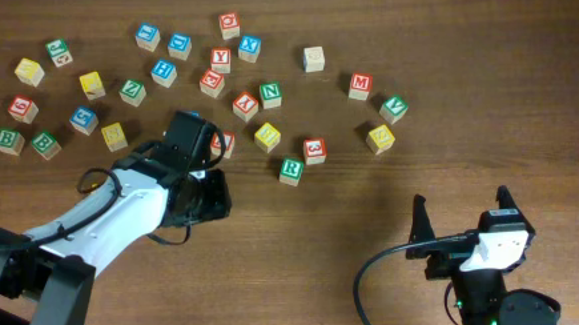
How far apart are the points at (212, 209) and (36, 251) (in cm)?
36.2
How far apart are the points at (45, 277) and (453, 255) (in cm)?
45.3
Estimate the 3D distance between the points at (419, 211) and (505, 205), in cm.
10.6
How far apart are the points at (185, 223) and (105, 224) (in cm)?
29.5
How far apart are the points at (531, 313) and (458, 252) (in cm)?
11.4
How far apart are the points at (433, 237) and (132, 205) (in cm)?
35.6
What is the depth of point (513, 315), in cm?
60.3
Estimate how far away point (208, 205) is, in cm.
82.5
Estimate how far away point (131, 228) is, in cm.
58.6
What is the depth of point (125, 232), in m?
0.574
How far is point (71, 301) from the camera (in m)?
0.451
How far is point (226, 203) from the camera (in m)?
0.819
